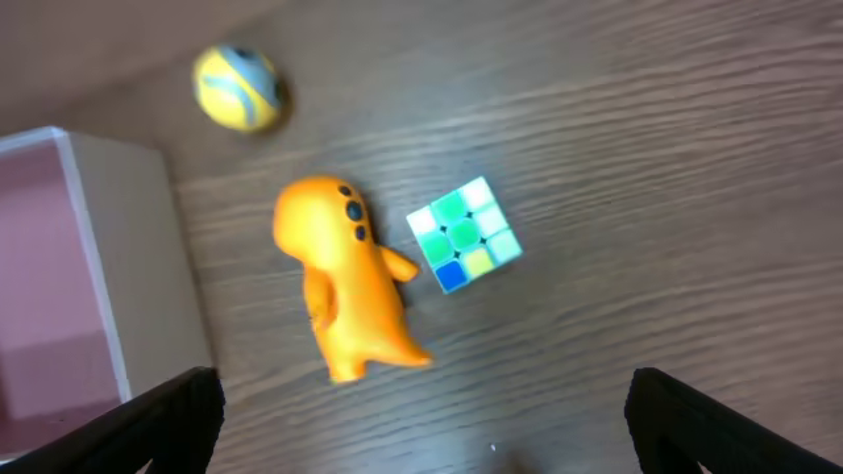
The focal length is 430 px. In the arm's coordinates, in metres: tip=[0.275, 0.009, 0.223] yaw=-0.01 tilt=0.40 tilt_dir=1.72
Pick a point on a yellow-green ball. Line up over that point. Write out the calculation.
Yellow-green ball: at (235, 80)
Spot straight below the gripper: (437, 281)
Gap right in the image ≈ -0.133 m
Gap up in the image ≈ 0.129 m
Image right, in the arm's axes = (cos(yaw), sin(yaw)) = (cos(-0.01), sin(-0.01)) = (1.000, -0.010)
Image up, in the arm's axes = (-sin(yaw), cos(yaw)) = (0.010, 1.000)
Move = gap right · image right + gap up · image up = -0.133 · (1.000, -0.010) + 0.129 · (0.010, 1.000) = (-0.132, 0.130) m
Goal = tip + move = (0.275, 0.009) + (-0.132, 0.130) = (0.143, 0.139) m
Distance to move = √((-0.132)² + 0.130²) = 0.185 m
Lined up before the move (within 0.02 m)? 0.185 ≥ 0.02, so no
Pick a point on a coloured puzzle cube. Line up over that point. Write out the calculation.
Coloured puzzle cube: at (464, 235)
Spot straight below the gripper: (437, 281)
Gap right in the image ≈ 0.017 m
Gap up in the image ≈ 0.029 m
Image right, in the arm's axes = (cos(yaw), sin(yaw)) = (cos(-0.01), sin(-0.01)) = (1.000, -0.010)
Image up, in the arm's axes = (-sin(yaw), cos(yaw)) = (0.010, 1.000)
Move = gap right · image right + gap up · image up = 0.017 · (1.000, -0.010) + 0.029 · (0.010, 1.000) = (0.017, 0.029) m
Goal = tip + move = (0.275, 0.009) + (0.017, 0.029) = (0.292, 0.038) m
Distance to move = √(0.017² + 0.029²) = 0.034 m
Lined up before the move (within 0.02 m)? 0.034 ≥ 0.02, so no
